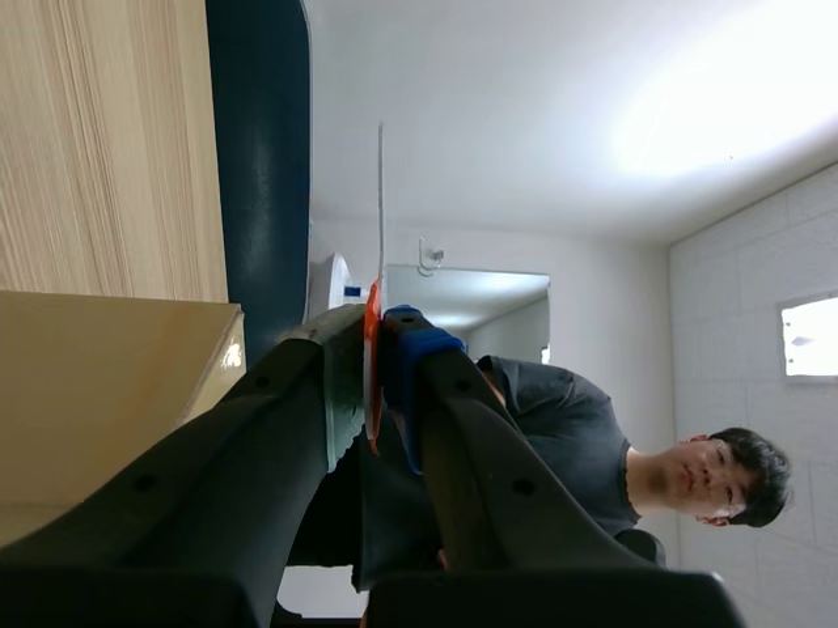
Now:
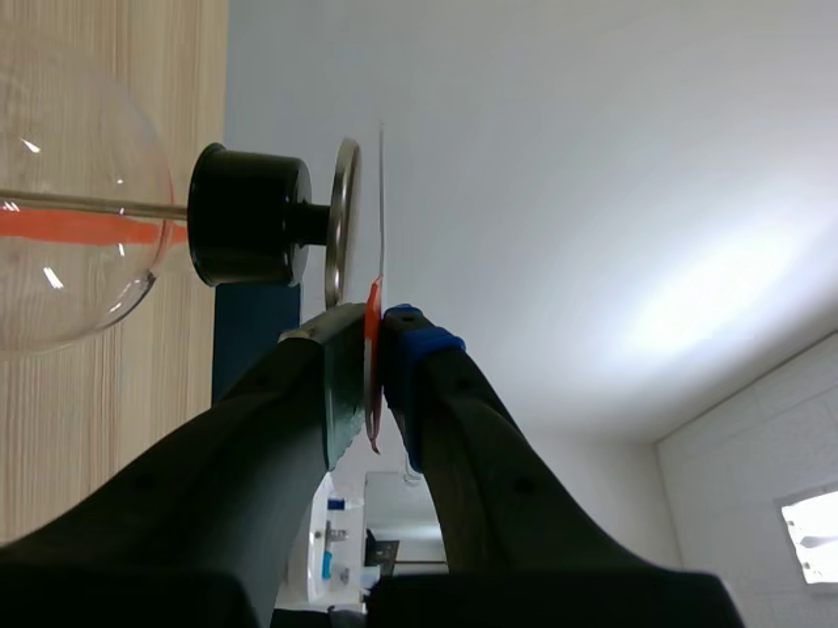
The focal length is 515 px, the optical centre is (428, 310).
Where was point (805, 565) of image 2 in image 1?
[790, 360]
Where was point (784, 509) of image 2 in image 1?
[785, 311]
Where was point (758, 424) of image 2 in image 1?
[780, 230]
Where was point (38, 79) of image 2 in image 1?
out of view
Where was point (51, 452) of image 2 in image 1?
[36, 207]
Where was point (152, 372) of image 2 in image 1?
[143, 129]
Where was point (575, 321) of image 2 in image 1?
[609, 110]
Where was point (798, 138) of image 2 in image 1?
out of view
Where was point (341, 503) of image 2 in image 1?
[356, 292]
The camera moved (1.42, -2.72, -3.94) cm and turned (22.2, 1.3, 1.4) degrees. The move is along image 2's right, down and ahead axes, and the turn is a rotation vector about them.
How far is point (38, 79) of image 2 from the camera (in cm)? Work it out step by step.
Match in image 1: out of view, so can't triangulate
Estimated depth: about 24.2 cm
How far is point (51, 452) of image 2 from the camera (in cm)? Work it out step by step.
Match in image 1: (36, 207)
Lens distortion: small
Corrected for the turn = (36, 207) rotated by (-22.2, -1.3, -1.4) degrees = (16, 419)
Shift in x = 16 - 51 = -35 px
Pixels from centre = 16 - 428 = -412 px
Depth = (focal length * move right - pixels from centre * move ahead) / shift = (515 * 1.42 - (-412) * (-3.94)) / (-35) = (731.3 - 1623.28) / (-35) = -891.98 / (-35) = 25.5 cm
